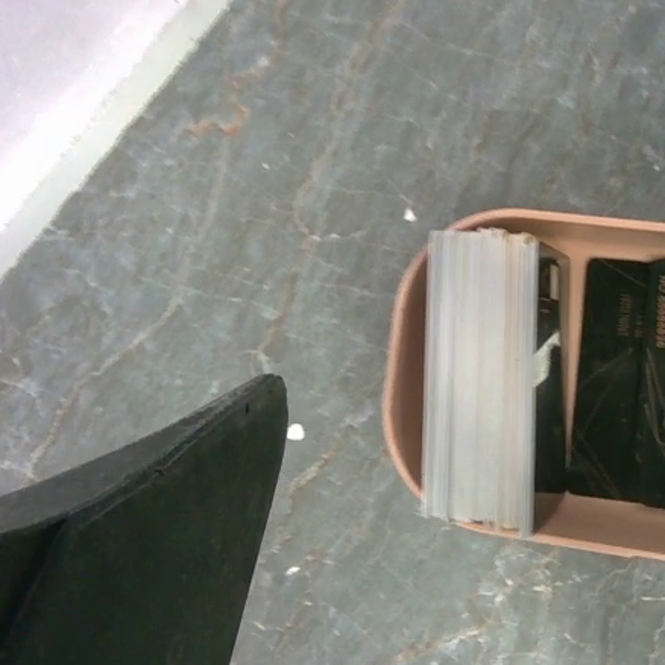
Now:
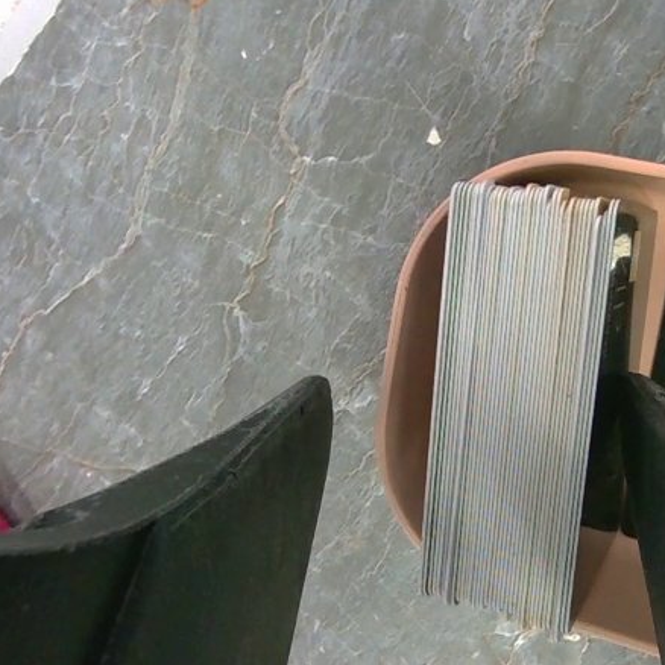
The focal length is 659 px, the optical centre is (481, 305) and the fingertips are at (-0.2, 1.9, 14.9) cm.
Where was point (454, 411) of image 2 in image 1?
[440, 392]
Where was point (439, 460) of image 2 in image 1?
[432, 431]
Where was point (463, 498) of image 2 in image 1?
[451, 452]
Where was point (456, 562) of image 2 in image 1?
[450, 495]
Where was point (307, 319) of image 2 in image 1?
[318, 357]
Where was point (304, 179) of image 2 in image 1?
[313, 252]
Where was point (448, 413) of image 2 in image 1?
[436, 395]
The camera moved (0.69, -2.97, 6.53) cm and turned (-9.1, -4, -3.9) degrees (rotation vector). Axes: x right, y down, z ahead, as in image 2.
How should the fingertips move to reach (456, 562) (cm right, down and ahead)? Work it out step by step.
Match in image 1: (450, 495)
Lens distortion: small
Without the rotation = (450, 495) rotated by (9.1, 4, 3.9) degrees = (487, 385)
Parallax in y = 385 - 562 = -177 px
Pixels from centre = 385 - 305 = 80 px
Depth = (focal length * move down - pixels from centre * move ahead) / parallax = (659 * (-2.97) - 80 * 6.53) / (-177) = (-1957.23 - 522.4) / (-177) = -2479.63 / (-177) = 14.0 cm
Right of the camera = (x - centre x) * depth / focal length = (456 - 481) * 14.0 / 659 = -0.5 cm
Down from the camera = (y - centre y) * depth / focal length = (562 - 305) * 14.0 / 659 = 5.5 cm
From the fingertips = (right, down, depth) - fingertips = (-0.5, 5.5, 14.0) - (-0.2, 1.9, 14.9) = (-0.3, 3.6, -0.9) cm
Would the fingertips close on that exact spot? maybe
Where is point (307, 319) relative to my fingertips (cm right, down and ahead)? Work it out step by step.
Match in image 1: (318, 357)
Lens distortion: small
Without the rotation = (318, 357) rotated by (9.1, 4, 3.9) degrees = (366, 243)
Parallax in y = 243 - 319 = -76 px
Pixels from centre = 243 - 305 = -62 px
Depth = (focal length * move down - pixels from centre * move ahead) / parallax = (659 * (-2.97) - (-62) * 6.53) / (-76) = (-1957.23 - (-404.86)) / (-76) = -1552.37 / (-76) = 20.4 cm
Right of the camera = (x - centre x) * depth / focal length = (307 - 481) * 20.4 / 659 = -5.4 cm
Down from the camera = (y - centre y) * depth / focal length = (319 - 305) * 20.4 / 659 = 0.4 cm
From the fingertips = (right, down, depth) - fingertips = (-5.4, 0.4, 20.4) - (-0.2, 1.9, 14.9) = (-5.2, -1.5, 5.5) cm
Would the fingertips close on that exact spot? no
